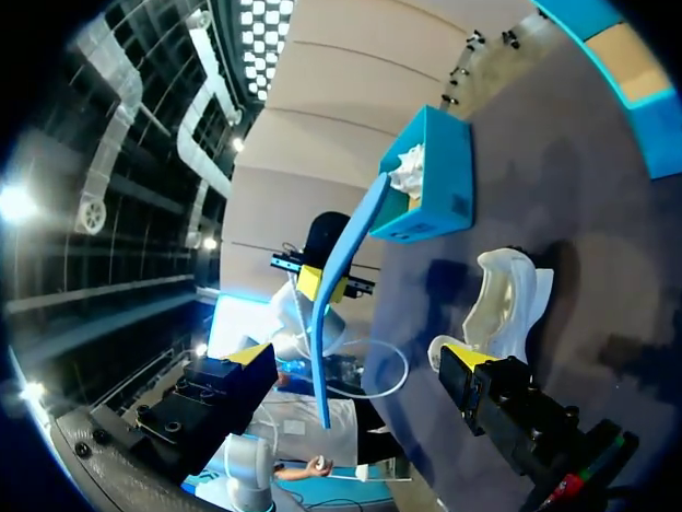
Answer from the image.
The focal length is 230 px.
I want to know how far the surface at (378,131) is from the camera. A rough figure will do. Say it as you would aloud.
Two hundred fourteen centimetres.
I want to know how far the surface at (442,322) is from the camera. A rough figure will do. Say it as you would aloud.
Fifty centimetres.
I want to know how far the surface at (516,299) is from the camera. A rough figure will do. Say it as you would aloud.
Twenty-three centimetres.
